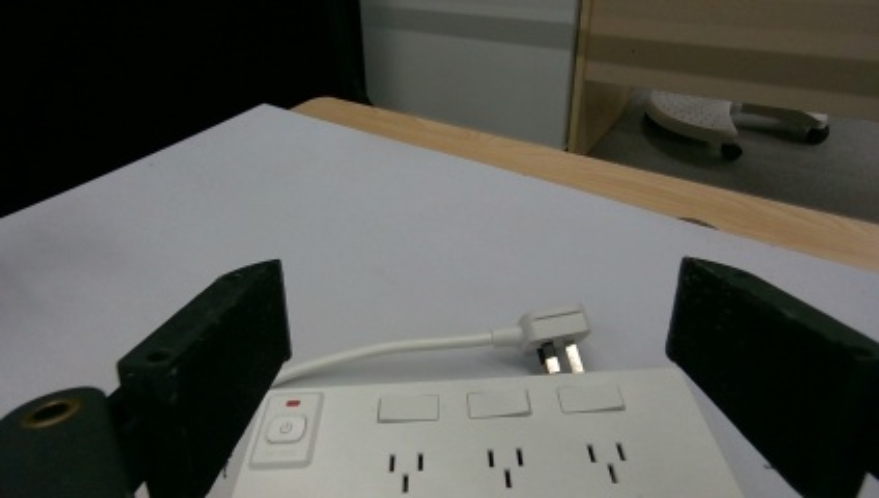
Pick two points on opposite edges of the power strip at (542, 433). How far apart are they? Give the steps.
Real size: about 20.8 cm
Opposite edges: (253, 433), (710, 433)
Size in the image = 710 - 253 = 457 px
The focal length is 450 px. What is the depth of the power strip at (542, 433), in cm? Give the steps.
Distance from the camera = focal length * real size / size in the image = 450 * 20.8 / 457 = 20.5 cm
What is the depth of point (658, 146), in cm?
164.4
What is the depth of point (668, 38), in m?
1.213
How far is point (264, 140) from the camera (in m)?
0.534
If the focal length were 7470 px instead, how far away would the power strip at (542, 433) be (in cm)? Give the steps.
Distance from the camera = focal length * real size / size in the image = 7470 * 20.8 / 457 = 340.0 cm
